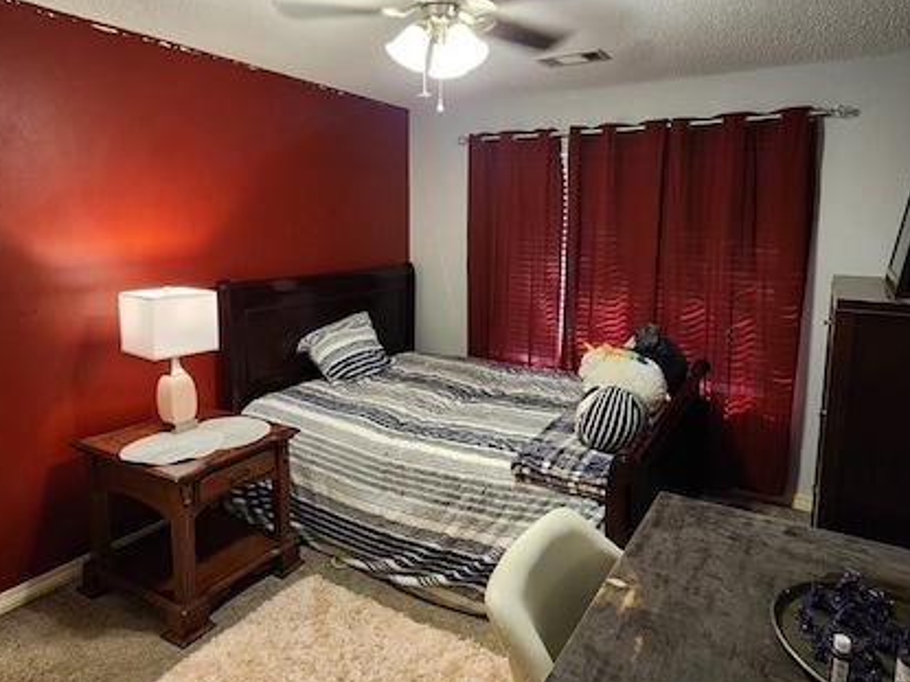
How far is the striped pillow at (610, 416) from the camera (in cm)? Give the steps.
Opposite edges: (574, 419), (648, 419)
True size ≈ 29.8 cm
Size in the image = 648 - 574 = 74 px
Focal length ≈ 590 px
Distance = focal length × true size / size in the image = 590 × 29.8 / 74 = 237.6 cm
